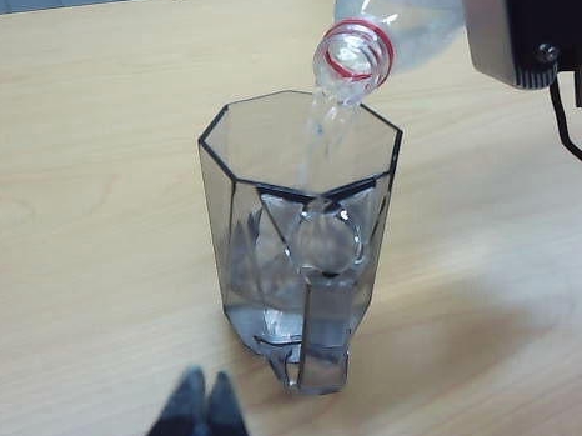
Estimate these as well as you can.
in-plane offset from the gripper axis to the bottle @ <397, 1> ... Right 66 mm and up 22 mm.
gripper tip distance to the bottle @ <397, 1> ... 198 mm.
